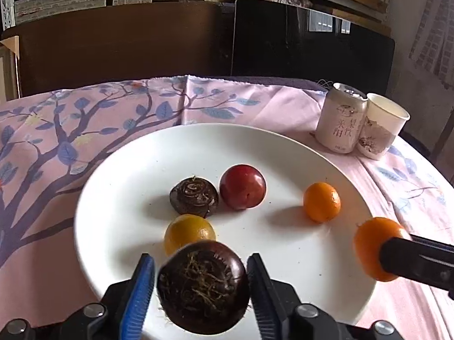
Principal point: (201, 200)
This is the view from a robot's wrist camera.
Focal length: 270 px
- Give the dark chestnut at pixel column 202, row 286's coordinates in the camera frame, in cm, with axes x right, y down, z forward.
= (0.1, 3.5, 9.9)
